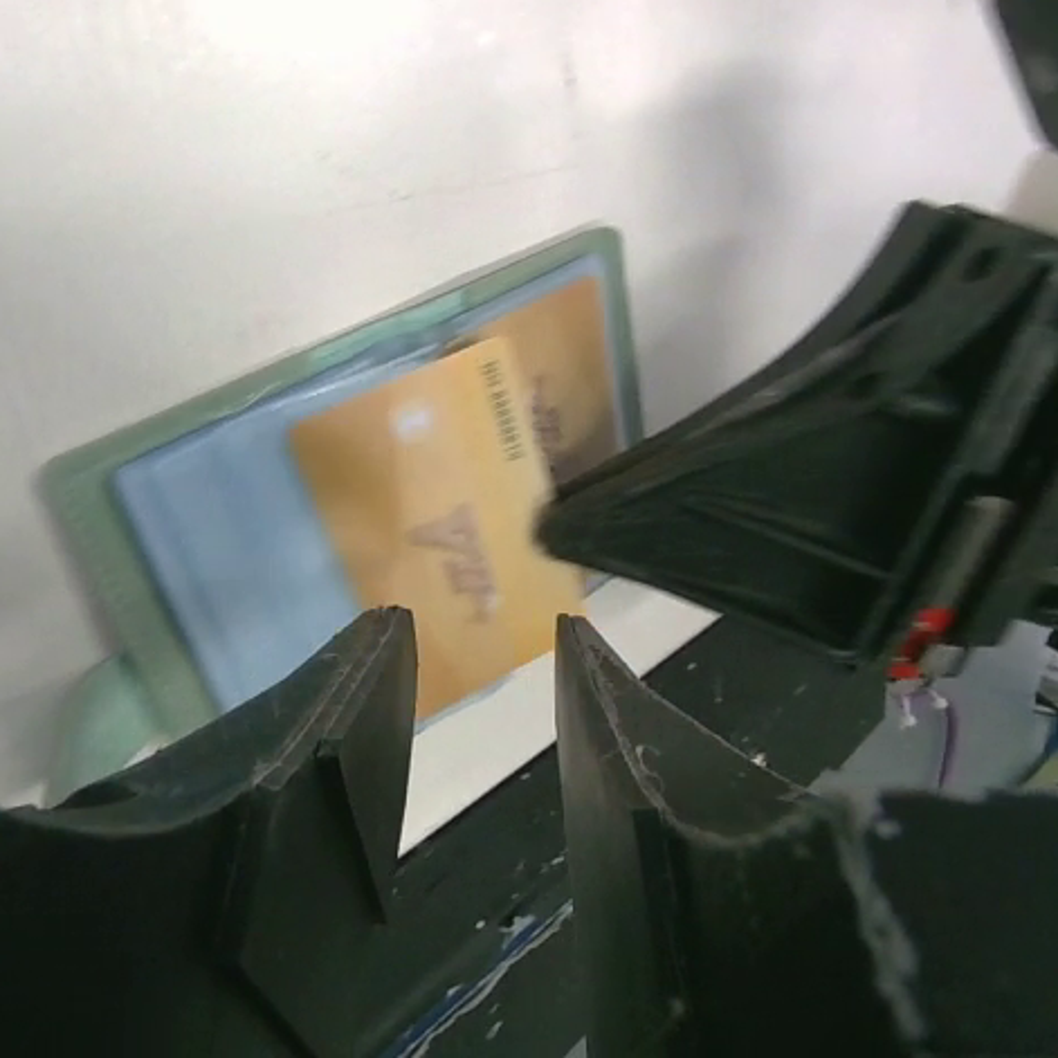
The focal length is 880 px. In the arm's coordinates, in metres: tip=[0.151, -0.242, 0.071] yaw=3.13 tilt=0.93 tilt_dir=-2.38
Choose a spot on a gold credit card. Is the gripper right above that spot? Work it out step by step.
Gold credit card: at (423, 472)
Going straight down, the gripper lands at: (290, 540)
Offset right in the picture ~ 0.030 m
Offset up in the picture ~ 0.012 m
Picture right, in the arm's axes = (cos(yaw), sin(yaw)) = (cos(3.13), sin(3.13)) = (-1.000, 0.012)
Picture up, in the arm's axes = (-sin(yaw), cos(yaw)) = (-0.012, -1.000)
Move = offset right * picture right + offset up * picture up = 0.030 * (-1.000, 0.012) + 0.012 * (-0.012, -1.000) = (-0.030, -0.012) m
Goal = tip + move = (0.151, -0.242) + (-0.030, -0.012) = (0.121, -0.254) m
Length of the move = sqrt((-0.030)**2 + (-0.012)**2) = 0.032 m
Lined up (within 0.02 m)? 0.032 >= 0.02, so no
